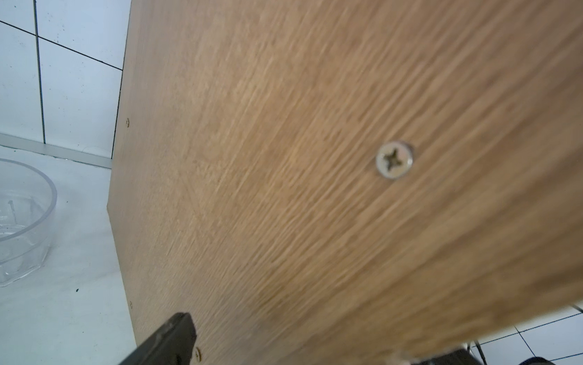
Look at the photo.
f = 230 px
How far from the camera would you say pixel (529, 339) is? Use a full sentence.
The distance from the camera to pixel (529, 339) is 560 mm.
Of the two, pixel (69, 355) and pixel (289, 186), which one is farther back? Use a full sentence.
In this photo, of pixel (69, 355) and pixel (289, 186), the more distant one is pixel (69, 355).
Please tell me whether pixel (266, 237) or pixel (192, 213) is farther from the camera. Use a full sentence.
Checking pixel (266, 237) against pixel (192, 213), the farther from the camera turns out to be pixel (192, 213).
